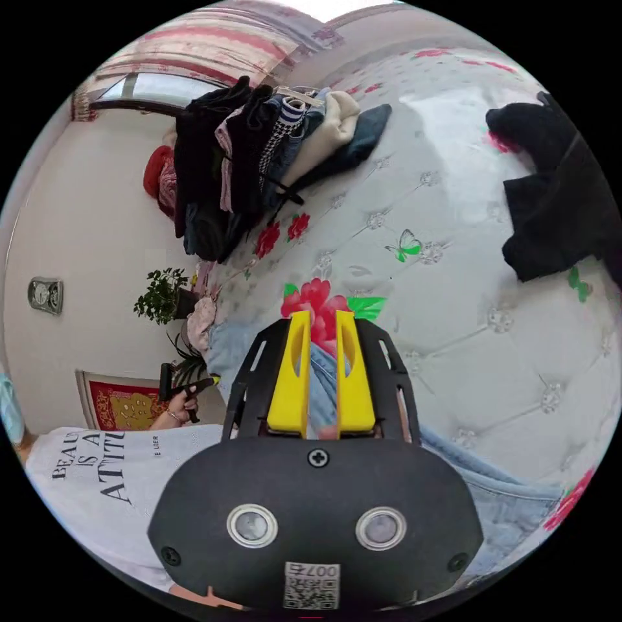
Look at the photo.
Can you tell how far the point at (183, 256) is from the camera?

Roughly 1342mm.

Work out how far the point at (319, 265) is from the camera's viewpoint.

Roughly 345mm.

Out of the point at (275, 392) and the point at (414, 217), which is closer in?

The point at (275, 392).

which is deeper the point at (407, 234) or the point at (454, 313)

The point at (407, 234).

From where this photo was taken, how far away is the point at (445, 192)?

Roughly 181mm.

